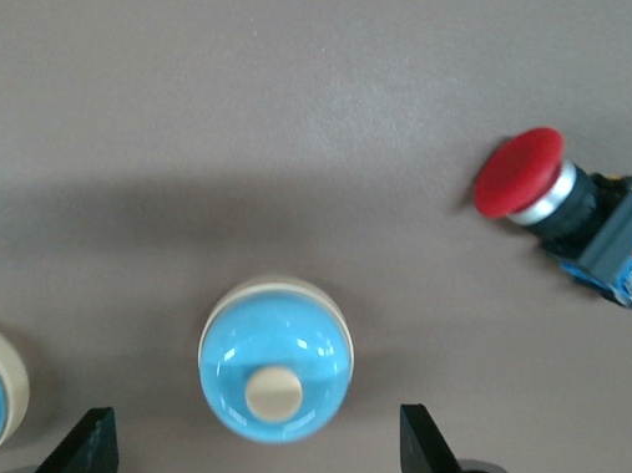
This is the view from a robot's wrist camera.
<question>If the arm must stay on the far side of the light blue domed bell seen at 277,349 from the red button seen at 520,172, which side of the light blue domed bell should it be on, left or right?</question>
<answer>left</answer>
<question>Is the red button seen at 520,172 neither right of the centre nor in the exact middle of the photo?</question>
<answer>no</answer>
